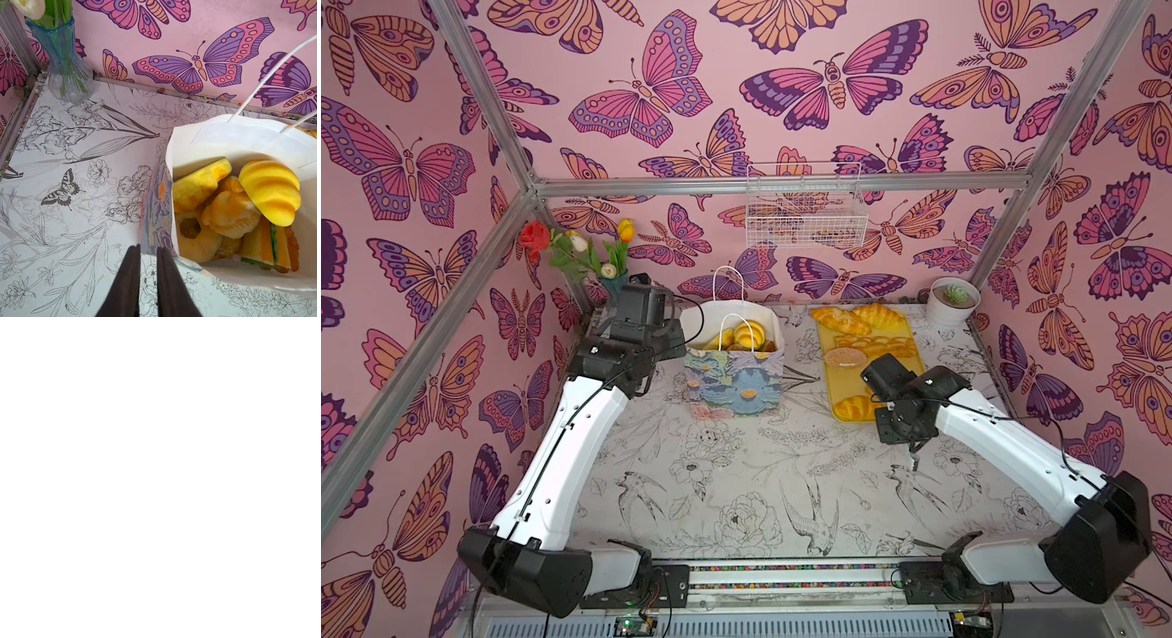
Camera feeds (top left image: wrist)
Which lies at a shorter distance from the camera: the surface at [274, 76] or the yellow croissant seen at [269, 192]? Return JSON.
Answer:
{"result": "yellow croissant seen at [269, 192]"}
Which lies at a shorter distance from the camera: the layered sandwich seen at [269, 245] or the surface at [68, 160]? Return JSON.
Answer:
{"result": "layered sandwich seen at [269, 245]"}
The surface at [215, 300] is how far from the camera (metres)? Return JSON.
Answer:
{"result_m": 0.365}
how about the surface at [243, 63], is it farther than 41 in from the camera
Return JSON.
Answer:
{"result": false}
